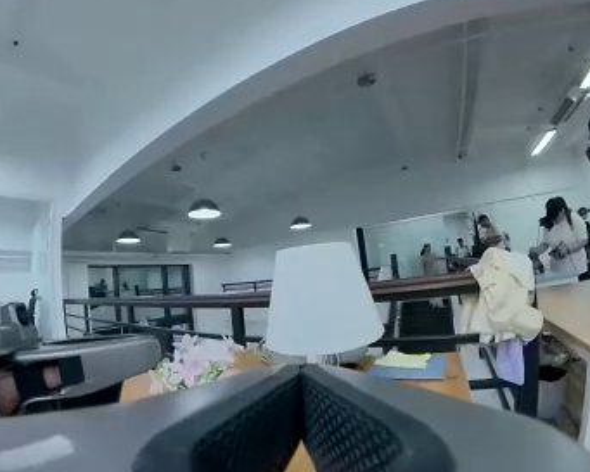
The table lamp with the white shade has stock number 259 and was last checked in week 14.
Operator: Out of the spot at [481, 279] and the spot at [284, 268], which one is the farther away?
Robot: spot at [481, 279]
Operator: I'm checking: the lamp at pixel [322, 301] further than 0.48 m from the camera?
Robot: No
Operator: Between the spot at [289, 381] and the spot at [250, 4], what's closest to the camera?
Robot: spot at [289, 381]
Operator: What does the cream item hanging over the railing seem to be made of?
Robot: Soft fabric
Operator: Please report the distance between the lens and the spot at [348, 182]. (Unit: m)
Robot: 5.323
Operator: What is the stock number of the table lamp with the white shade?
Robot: Stock number 259
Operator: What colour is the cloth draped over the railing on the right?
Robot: The cloth draped over the railing is a pale cream yellow.
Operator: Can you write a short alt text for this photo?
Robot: A wide-angle view of a bright indoor space with a white lampshade, flowers and a dark railing, with people in the background.
